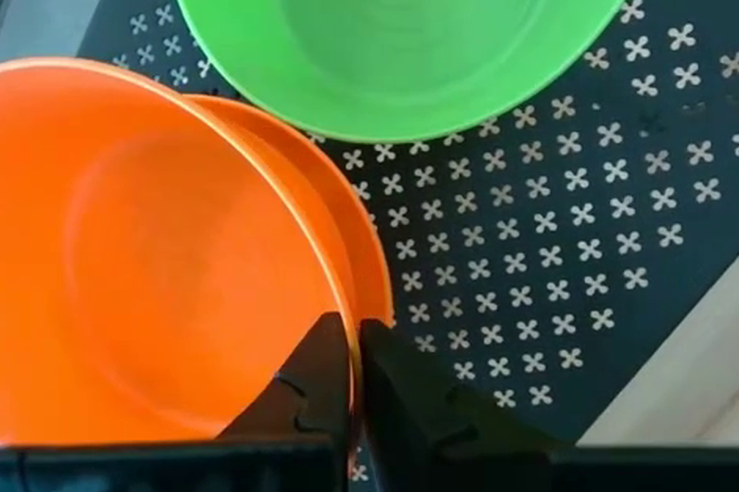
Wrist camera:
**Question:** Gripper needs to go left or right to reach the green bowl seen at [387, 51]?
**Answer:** right

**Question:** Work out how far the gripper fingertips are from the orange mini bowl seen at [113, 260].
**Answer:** 7.7 centimetres

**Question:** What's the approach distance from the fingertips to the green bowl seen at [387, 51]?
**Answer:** 8.0 centimetres

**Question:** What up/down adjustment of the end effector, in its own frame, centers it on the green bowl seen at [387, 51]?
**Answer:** up by 6.0 centimetres

